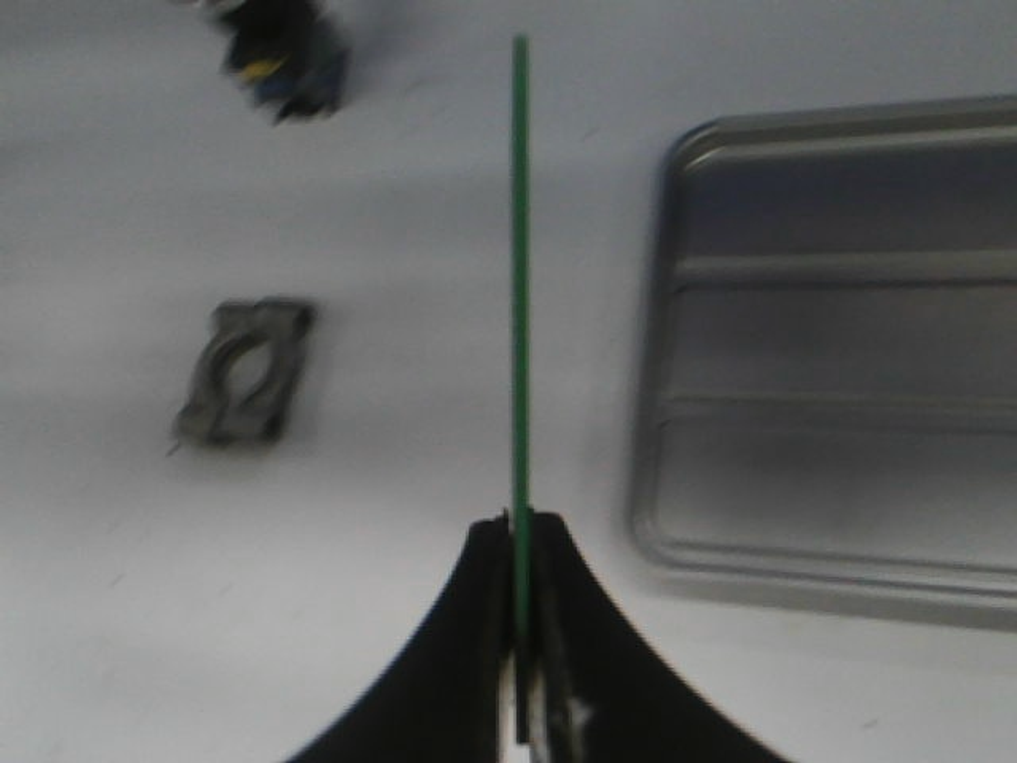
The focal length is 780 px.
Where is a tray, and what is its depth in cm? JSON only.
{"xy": [842, 352], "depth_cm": 24.1}
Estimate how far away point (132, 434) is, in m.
0.317
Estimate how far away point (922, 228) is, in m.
0.246
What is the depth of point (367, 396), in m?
0.290
